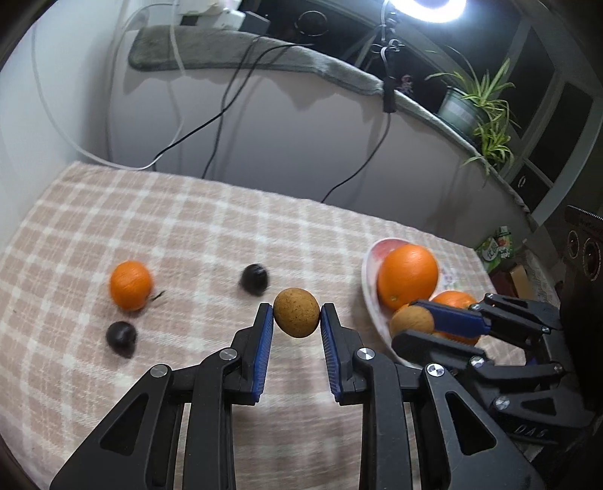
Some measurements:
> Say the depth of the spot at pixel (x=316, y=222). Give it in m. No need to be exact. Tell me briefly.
Close to 0.29 m.
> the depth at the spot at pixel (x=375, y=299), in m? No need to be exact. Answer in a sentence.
It's 0.21 m away.
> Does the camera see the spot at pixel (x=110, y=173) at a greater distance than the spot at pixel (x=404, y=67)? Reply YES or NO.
NO.
